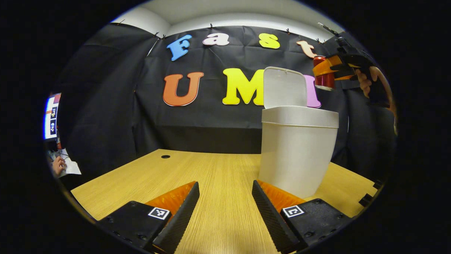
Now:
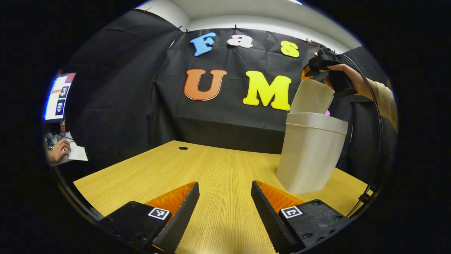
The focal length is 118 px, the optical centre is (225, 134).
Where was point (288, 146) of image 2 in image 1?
[265, 146]
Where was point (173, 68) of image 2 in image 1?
[151, 76]
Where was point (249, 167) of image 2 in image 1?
[232, 170]
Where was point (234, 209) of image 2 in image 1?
[198, 221]
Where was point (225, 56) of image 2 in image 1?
[201, 57]
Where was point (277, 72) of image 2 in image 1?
[257, 67]
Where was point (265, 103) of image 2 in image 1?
[246, 101]
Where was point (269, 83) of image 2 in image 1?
[249, 79]
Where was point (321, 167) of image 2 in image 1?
[307, 171]
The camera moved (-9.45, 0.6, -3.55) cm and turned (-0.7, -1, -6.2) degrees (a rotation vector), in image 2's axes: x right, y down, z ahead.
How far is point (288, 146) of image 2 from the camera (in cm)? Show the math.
Match in image 1: (265, 146)
Lens distortion: too large to triangulate
Estimated depth ≈ 36.1 cm
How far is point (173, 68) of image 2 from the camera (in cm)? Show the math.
Match in image 1: (151, 76)
Lens distortion: too large to triangulate
Estimated depth ≈ 71.6 cm
